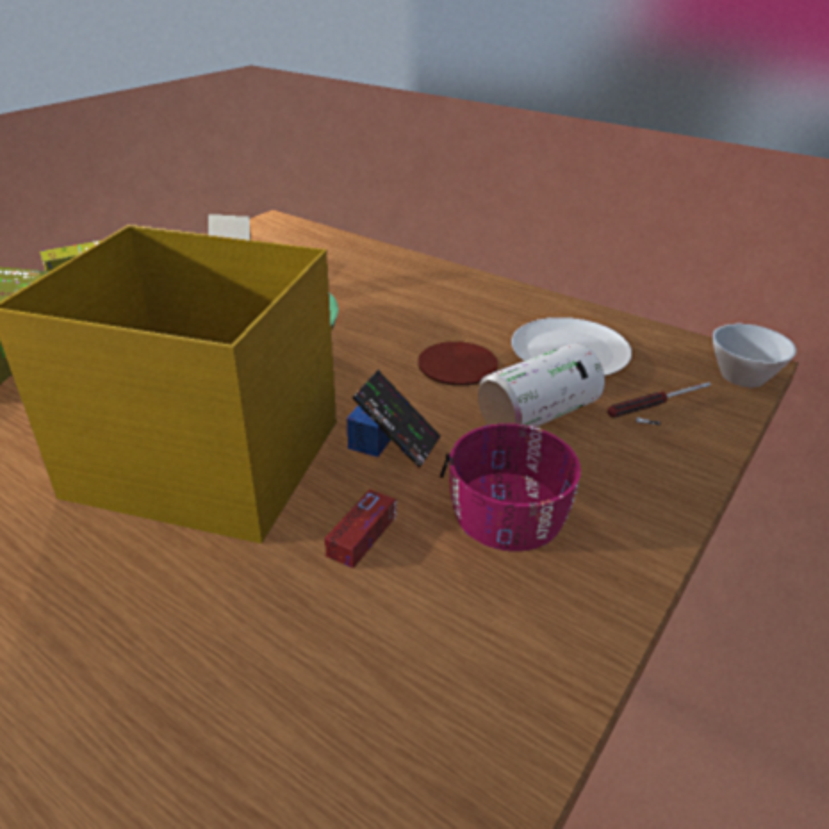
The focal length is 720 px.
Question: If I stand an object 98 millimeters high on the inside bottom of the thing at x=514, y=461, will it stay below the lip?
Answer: no

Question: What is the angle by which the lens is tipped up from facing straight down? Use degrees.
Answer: 55 deg

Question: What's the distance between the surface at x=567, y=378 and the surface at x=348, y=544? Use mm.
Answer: 287 millimeters

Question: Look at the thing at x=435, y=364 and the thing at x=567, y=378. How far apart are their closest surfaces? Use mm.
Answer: 54 millimeters

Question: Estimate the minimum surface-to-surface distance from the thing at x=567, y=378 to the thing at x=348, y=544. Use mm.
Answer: 151 millimeters

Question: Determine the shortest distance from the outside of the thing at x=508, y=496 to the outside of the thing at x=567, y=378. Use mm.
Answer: 38 millimeters

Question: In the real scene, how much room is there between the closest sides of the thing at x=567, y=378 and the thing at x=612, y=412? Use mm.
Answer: 14 millimeters

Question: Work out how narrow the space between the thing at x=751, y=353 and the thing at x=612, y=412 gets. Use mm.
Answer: 27 millimeters

